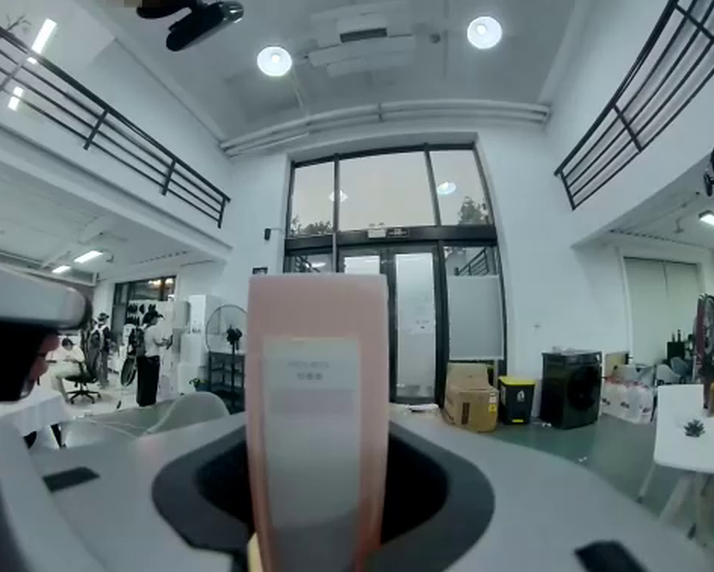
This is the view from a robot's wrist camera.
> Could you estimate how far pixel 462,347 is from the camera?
300 centimeters.
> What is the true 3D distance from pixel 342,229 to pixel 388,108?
211 centimeters.
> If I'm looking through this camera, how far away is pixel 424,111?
320 centimeters.
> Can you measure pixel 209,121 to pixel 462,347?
556 centimeters.
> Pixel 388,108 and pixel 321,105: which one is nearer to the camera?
Pixel 388,108.
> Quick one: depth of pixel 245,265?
347 centimeters.
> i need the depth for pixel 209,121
312 centimeters.
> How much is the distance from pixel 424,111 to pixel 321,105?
193 centimeters.
